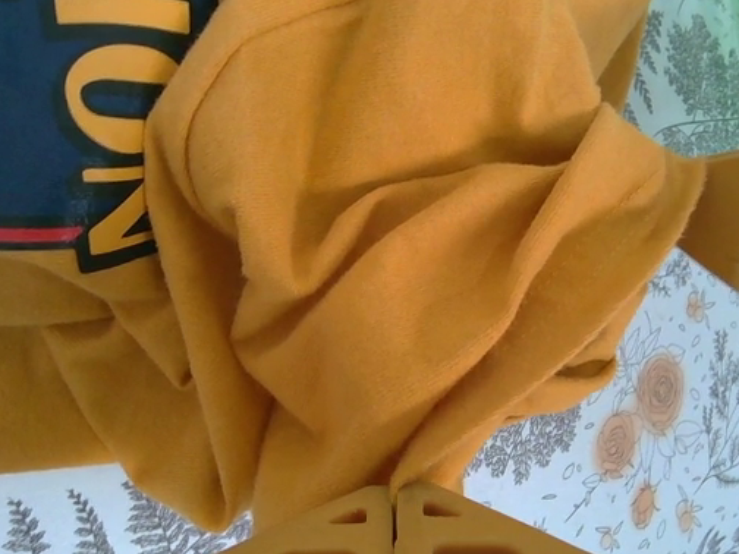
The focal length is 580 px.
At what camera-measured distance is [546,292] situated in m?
0.101

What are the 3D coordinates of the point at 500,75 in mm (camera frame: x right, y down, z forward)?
(24, -37, 106)

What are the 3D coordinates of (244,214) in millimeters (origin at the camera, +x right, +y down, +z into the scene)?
(-20, -10, 93)

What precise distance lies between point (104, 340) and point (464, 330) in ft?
0.272

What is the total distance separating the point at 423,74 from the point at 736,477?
0.326m

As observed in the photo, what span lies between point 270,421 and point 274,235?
0.039 meters

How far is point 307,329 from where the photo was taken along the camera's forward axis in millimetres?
97

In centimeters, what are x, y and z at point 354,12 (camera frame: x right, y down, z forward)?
(-0.3, -4.6, 10.2)

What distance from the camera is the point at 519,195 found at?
0.347ft

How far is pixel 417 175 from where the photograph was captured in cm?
10.7

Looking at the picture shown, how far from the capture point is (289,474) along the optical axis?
98 millimetres

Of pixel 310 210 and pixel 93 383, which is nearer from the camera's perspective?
pixel 310 210

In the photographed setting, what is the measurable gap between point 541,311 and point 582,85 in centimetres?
4.5

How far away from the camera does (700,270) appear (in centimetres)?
30.2

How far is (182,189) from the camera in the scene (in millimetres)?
100

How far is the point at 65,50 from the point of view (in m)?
0.096

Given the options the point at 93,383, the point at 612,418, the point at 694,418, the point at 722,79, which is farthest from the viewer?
the point at 722,79

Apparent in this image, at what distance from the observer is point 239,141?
0.310 ft

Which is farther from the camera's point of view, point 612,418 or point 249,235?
point 612,418

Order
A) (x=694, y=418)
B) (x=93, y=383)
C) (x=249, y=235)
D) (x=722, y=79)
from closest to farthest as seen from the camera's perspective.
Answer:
(x=249, y=235) < (x=93, y=383) < (x=694, y=418) < (x=722, y=79)

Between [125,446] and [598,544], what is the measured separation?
0.699 feet
